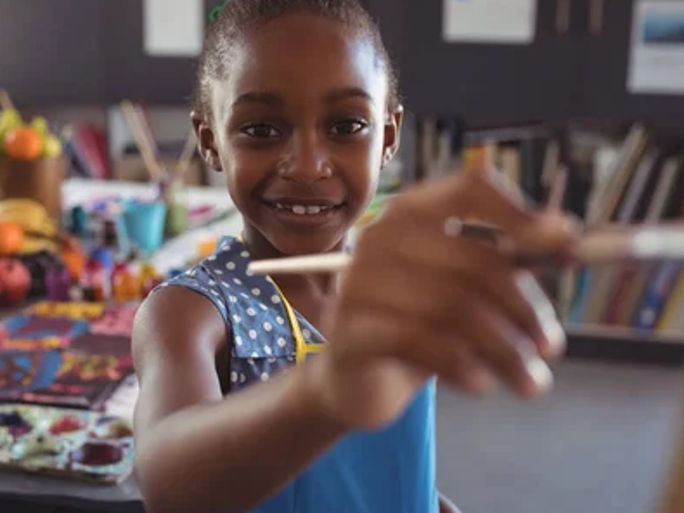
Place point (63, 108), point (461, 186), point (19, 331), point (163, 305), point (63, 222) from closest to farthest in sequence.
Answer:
point (461, 186) < point (163, 305) < point (19, 331) < point (63, 222) < point (63, 108)

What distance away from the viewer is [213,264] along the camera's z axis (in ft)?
2.67

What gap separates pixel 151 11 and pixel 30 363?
2.63m

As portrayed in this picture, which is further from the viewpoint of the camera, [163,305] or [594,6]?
[594,6]

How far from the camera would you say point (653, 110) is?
330cm

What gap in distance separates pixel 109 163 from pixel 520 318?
365 cm

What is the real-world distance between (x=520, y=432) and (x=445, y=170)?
3.71ft

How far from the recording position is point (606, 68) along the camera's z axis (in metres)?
3.30

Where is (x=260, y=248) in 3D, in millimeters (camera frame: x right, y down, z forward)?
(-78, -7, 858)

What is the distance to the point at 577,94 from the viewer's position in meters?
3.34

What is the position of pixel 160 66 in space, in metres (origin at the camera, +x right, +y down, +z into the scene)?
(-0.74, -0.77, 3.67)

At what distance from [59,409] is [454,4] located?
260cm

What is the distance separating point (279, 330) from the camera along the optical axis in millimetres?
798

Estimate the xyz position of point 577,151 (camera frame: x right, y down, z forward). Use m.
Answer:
(0.88, -0.39, 3.46)

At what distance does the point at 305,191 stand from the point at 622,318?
2.83 metres

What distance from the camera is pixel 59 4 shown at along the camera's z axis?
3.71 m

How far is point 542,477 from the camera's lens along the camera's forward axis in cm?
253

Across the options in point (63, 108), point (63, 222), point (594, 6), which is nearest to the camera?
point (63, 222)

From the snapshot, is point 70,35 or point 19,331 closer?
point 19,331

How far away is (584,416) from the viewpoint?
2923 millimetres

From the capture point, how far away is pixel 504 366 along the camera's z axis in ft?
1.23

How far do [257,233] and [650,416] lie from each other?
2409mm

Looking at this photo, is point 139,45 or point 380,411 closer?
point 380,411
